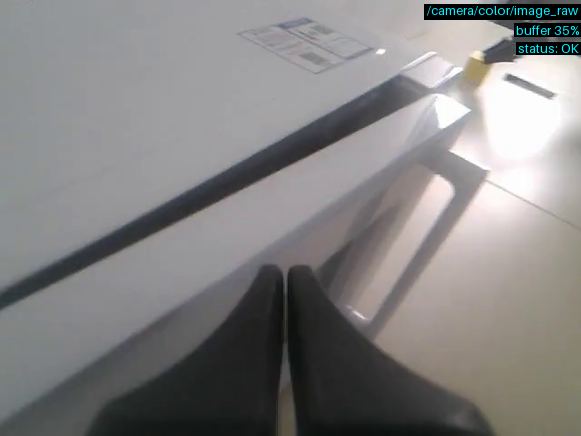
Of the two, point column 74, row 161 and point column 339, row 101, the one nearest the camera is point column 74, row 161.
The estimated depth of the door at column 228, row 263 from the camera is 0.140 m.
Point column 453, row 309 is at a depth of 0.510 m.
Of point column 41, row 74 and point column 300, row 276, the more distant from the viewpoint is point column 41, row 74.
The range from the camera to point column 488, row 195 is 0.725 m.
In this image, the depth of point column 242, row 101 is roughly 0.225 m.
